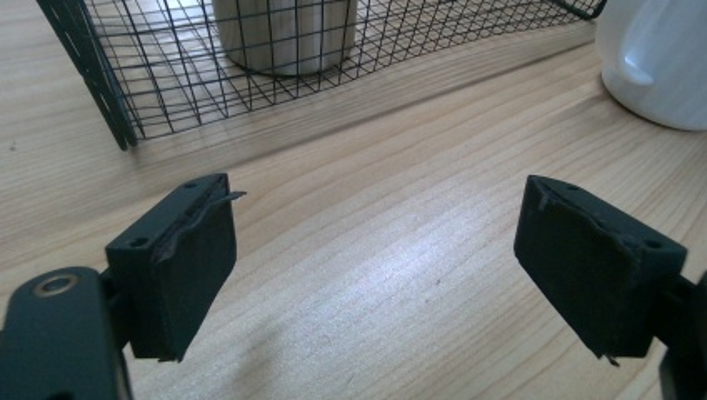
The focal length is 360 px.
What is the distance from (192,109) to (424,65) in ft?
0.49

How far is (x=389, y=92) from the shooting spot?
0.22m

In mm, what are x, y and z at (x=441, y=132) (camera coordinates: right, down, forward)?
(49, -38, 203)

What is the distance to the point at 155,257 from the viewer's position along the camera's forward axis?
0.07m

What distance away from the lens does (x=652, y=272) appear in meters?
0.07

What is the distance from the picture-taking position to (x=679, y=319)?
0.06m

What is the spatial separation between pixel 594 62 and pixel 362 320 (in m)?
0.26

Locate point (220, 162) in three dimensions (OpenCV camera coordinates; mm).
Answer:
(-65, -18, 177)

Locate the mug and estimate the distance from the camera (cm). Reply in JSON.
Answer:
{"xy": [659, 57], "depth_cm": 20.0}

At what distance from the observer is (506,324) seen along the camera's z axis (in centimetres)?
13.8

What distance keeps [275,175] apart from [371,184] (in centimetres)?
4.6

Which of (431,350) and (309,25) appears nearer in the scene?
(431,350)

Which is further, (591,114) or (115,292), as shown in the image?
(591,114)

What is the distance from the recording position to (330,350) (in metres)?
0.13

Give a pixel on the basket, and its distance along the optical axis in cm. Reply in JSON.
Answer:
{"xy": [107, 100], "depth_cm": 15.0}

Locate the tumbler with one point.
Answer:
(287, 39)

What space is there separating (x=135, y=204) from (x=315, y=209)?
79 millimetres

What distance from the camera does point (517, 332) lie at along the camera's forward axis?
0.14m

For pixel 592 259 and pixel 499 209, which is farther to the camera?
pixel 499 209

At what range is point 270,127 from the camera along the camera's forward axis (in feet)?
0.64
